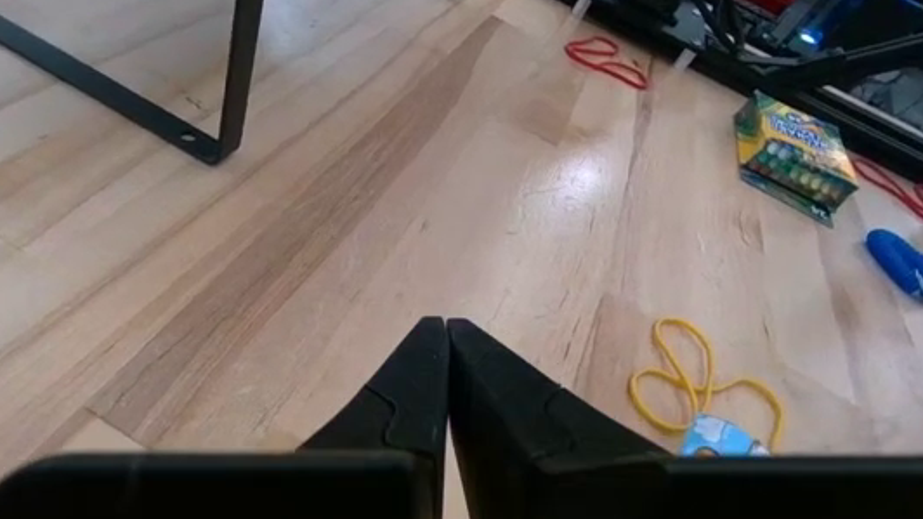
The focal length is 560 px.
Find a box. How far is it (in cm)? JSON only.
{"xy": [795, 164], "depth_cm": 39.2}
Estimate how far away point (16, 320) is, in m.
0.166
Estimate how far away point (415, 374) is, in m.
0.080
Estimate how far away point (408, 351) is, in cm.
8.8
